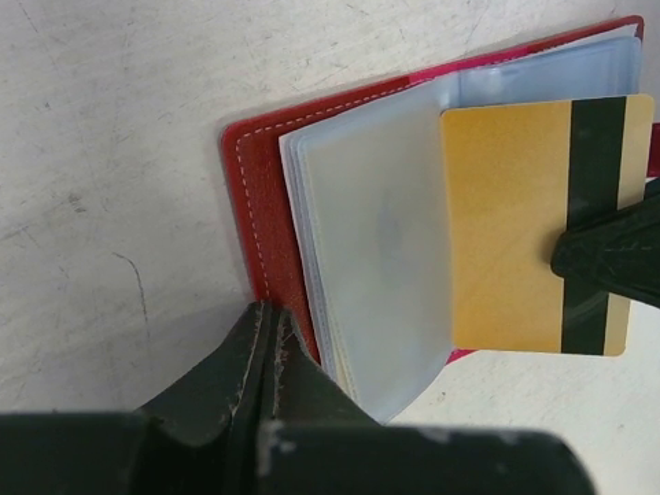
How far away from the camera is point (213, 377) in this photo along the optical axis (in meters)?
0.09

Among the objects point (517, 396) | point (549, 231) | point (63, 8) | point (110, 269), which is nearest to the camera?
point (63, 8)

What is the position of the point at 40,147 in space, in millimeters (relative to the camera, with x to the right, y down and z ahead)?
(-62, -21, 110)

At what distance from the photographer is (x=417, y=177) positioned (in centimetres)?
16.0

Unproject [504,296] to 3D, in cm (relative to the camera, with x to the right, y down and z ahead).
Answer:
(5.5, 1.6, 17.7)

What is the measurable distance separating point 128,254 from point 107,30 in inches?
1.97

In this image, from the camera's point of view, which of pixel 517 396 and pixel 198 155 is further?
pixel 517 396

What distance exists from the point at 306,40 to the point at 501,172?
0.225ft

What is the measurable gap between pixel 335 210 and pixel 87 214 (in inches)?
2.42

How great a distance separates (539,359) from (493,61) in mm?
128

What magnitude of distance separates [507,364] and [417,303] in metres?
0.07

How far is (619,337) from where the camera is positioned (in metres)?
0.17

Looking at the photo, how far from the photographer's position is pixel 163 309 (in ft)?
0.45

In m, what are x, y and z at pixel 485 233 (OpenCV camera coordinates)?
(0.048, -0.004, 0.171)

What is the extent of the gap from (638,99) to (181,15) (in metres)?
0.12

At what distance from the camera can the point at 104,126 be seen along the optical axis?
0.12 m

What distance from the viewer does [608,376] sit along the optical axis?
0.874 feet

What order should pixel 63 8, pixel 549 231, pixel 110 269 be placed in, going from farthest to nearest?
pixel 549 231 → pixel 110 269 → pixel 63 8

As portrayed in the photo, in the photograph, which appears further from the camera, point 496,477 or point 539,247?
point 539,247

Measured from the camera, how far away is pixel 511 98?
6.63 inches

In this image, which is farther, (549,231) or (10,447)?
(549,231)

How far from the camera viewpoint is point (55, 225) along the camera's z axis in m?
0.12

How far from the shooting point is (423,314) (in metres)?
0.17
